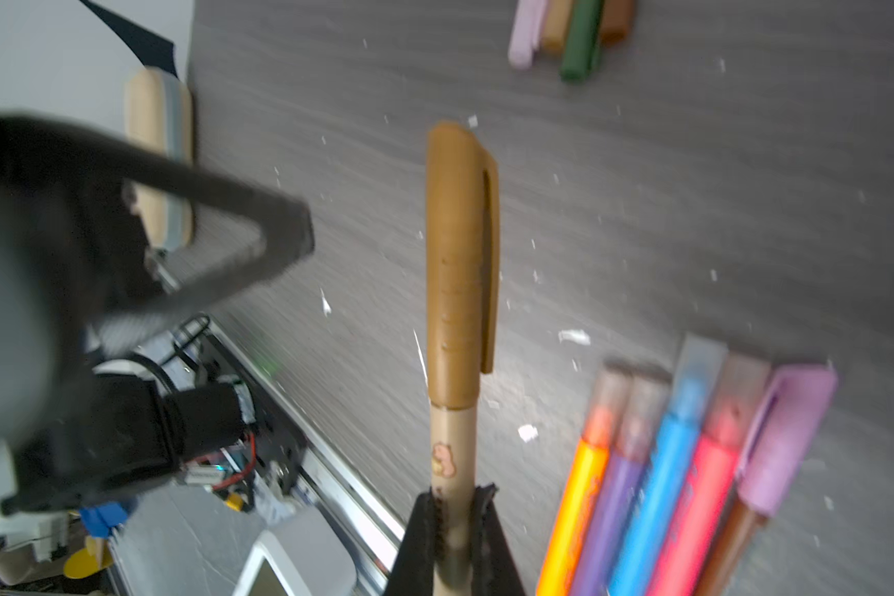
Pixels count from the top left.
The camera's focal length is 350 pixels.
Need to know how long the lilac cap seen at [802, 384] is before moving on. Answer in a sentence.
The span of the lilac cap seen at [802, 384] along its longest direction is 5.8 centimeters.

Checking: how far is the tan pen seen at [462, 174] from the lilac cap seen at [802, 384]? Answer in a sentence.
Measured point to point, the tan pen seen at [462, 174] and the lilac cap seen at [802, 384] are 15.1 centimeters apart.

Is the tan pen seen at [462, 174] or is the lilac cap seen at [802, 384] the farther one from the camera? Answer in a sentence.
In terms of distance to the camera, between the tan pen seen at [462, 174] and the lilac cap seen at [802, 384] the larger belongs to the lilac cap.

